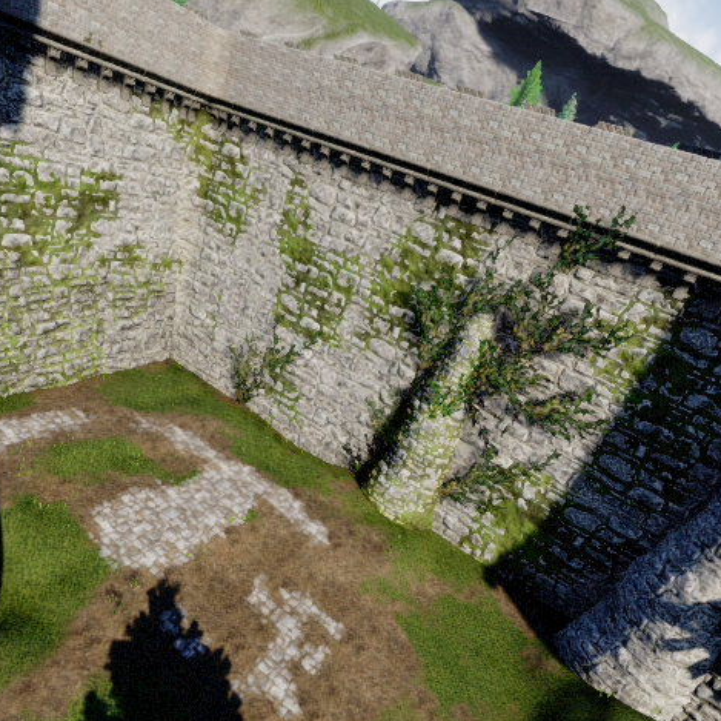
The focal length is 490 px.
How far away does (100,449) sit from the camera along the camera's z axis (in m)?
18.3

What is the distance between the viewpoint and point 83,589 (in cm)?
1331

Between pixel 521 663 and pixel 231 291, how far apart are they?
20206mm

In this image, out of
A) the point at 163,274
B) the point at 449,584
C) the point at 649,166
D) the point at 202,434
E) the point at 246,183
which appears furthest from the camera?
the point at 163,274

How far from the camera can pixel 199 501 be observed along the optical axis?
17879 millimetres

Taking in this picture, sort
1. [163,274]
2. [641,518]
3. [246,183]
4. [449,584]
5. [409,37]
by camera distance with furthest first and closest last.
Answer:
[409,37]
[163,274]
[246,183]
[449,584]
[641,518]

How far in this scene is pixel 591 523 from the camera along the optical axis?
1865cm

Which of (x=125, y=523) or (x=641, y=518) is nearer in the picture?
(x=125, y=523)

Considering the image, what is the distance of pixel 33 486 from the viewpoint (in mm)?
15281

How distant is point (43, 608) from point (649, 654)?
1788 centimetres

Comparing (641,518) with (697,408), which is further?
(641,518)

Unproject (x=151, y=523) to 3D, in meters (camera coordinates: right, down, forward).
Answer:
(-7.19, 5.61, 16.14)

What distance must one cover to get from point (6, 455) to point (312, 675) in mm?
12543

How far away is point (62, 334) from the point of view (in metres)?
20.8

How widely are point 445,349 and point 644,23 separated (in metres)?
92.1

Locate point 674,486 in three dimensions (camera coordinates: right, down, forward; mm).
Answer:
(10732, 4402, 17262)

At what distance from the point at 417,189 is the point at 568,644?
57.8 ft

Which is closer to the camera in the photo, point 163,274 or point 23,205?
point 23,205

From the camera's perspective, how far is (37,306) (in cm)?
1957

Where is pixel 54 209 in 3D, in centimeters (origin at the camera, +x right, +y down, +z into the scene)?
(-1208, -587, 1918)

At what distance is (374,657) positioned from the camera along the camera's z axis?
1517 centimetres

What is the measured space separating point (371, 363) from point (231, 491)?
8020 mm

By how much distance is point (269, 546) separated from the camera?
1748 cm
